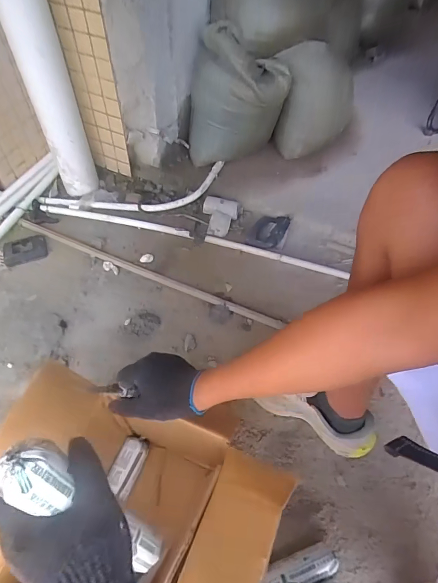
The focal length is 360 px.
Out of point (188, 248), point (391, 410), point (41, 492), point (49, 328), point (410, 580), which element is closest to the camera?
point (41, 492)

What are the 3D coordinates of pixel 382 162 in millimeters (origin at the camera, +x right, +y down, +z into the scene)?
(577, -454, 1284)

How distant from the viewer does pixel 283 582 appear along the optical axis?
0.601 meters

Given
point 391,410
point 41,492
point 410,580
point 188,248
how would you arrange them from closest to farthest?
point 41,492, point 410,580, point 391,410, point 188,248

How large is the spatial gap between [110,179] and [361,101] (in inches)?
33.90

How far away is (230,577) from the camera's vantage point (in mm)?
385

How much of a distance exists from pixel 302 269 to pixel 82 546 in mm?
823

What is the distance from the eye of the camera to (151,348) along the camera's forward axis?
0.868m

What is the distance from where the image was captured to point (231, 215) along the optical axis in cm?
107.8

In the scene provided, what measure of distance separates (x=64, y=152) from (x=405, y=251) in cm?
95.3

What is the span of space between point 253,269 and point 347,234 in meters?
0.297

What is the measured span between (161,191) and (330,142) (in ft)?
1.856

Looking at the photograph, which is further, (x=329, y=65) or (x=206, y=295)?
(x=329, y=65)

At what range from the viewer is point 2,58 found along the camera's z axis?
926 millimetres

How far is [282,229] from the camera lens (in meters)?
1.017

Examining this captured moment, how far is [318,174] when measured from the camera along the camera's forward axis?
1.160 metres

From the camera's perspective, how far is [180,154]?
1.164 meters

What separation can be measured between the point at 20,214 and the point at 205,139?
58.1cm

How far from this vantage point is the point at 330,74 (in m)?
1.068

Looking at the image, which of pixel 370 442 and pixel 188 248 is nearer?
pixel 370 442

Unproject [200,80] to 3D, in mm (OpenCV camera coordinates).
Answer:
(-51, -578, 994)

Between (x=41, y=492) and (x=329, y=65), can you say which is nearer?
(x=41, y=492)

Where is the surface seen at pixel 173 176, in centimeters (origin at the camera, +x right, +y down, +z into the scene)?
(-14.5, -36.6, 115.8)
